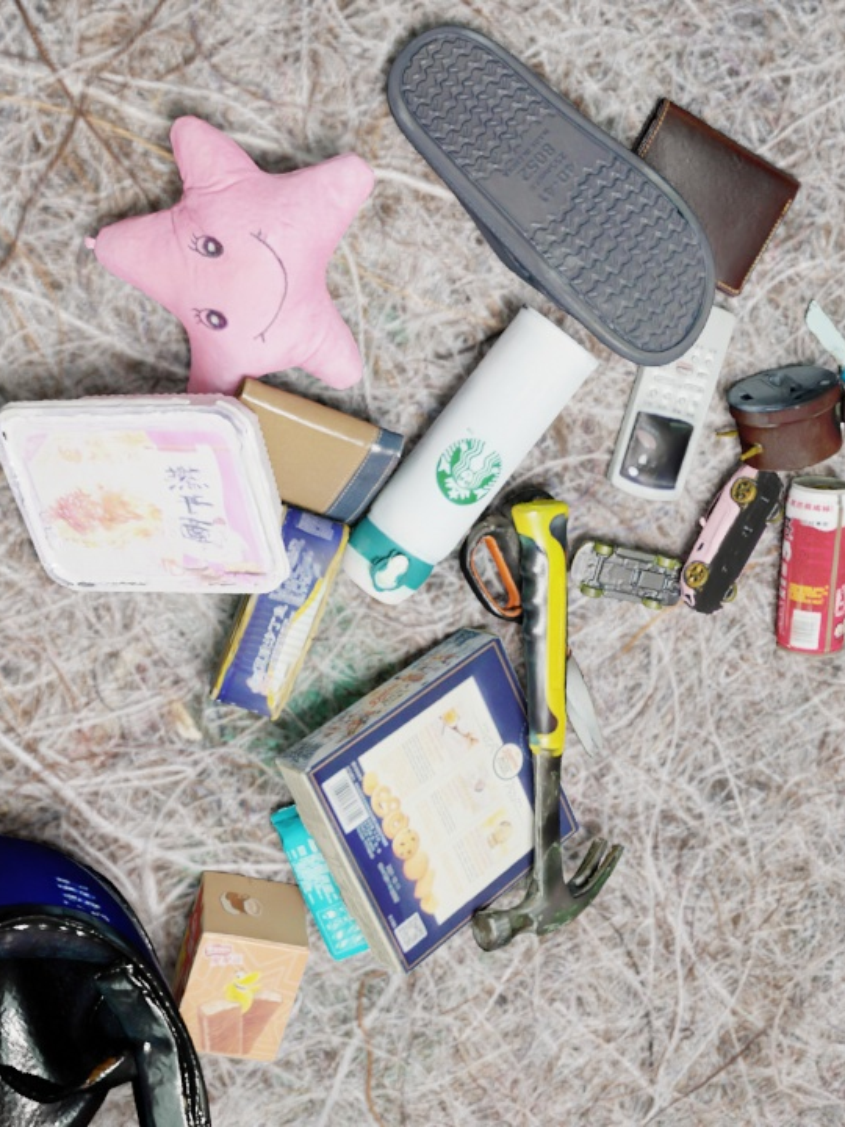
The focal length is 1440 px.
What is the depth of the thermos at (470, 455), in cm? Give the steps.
Opposite edges: (561, 332), (364, 592)
Actual size across the line of sight ≈ 22.7 cm
Size in pixels = √((561 − 364)² + (592 − 332)²) = 326 px
Depth = focal length × actual size ÷ size in pixels = 1440 × 22.7 ÷ 326 = 100.3 cm
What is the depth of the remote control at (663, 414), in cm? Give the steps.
Opposite edges: (714, 307), (655, 500)
Actual size across the line of sight ≈ 14.8 cm
Size in pixels = √((714 − 655)² + (500 − 307)²) = 202 px
Depth = focal length × actual size ÷ size in pixels = 1440 × 14.8 ÷ 202 = 105.5 cm
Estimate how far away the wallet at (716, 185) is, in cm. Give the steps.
Opposite edges: (632, 150), (770, 236)
Actual size across the line of sight ≈ 11.5 cm
Size in pixels = √((770 − 632)² + (236 − 150)²) = 163 px
Depth = focal length × actual size ÷ size in pixels = 1440 × 11.5 ÷ 163 = 101.6 cm
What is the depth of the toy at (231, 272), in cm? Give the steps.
Opposite edges: (87, 239), (341, 239)
Actual size across the line of sight ≈ 16.3 cm
Size in pixels = 341 − 87 = 254 px
Depth = focal length × actual size ÷ size in pixels = 1440 × 16.3 ÷ 254 = 92.4 cm
